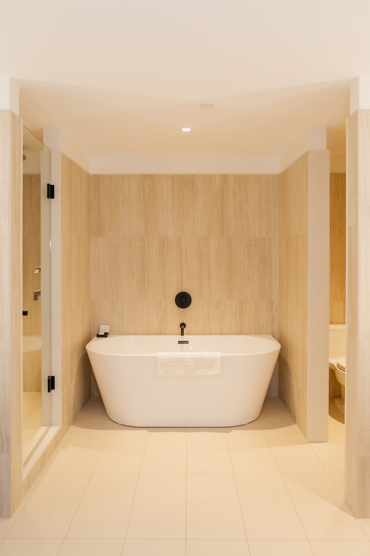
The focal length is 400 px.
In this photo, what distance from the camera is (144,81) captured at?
2314mm

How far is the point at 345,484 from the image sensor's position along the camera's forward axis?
2406mm

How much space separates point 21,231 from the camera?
8.03ft

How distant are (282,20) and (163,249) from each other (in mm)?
2661

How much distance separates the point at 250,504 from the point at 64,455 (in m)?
1.40

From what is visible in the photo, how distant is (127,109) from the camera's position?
2740 millimetres

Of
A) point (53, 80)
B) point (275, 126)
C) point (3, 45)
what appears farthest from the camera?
point (275, 126)

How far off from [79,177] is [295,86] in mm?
2107

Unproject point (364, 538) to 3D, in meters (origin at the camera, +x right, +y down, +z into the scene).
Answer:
(0.93, 1.34, 2.06)

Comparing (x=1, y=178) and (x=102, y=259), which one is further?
(x=102, y=259)

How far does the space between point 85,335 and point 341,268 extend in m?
2.83

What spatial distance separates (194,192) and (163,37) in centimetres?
232

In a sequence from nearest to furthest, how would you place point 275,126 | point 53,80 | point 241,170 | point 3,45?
point 3,45
point 53,80
point 275,126
point 241,170

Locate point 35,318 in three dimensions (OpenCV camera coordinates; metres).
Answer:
(-1.07, 0.29, 2.86)

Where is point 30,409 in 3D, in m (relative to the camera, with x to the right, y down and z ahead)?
(-1.07, 0.91, 2.77)

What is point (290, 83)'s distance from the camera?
236 cm

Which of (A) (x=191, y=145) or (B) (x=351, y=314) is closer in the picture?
(B) (x=351, y=314)

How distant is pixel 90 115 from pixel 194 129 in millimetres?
826

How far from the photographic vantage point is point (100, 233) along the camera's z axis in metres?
4.16

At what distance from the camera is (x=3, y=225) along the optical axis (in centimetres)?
224

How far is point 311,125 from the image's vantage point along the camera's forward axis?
3143mm

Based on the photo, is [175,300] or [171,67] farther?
[175,300]

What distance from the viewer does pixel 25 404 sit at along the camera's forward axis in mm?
2645
